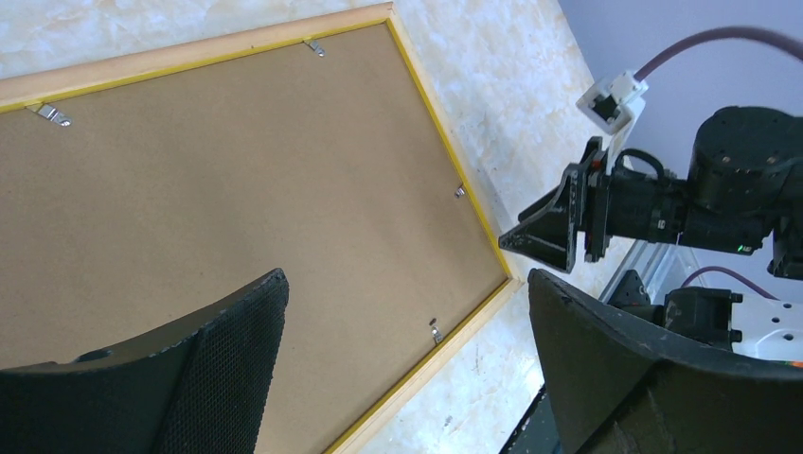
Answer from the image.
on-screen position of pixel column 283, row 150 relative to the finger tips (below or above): above
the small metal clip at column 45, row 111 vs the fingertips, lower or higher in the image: higher
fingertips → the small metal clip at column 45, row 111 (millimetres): 270
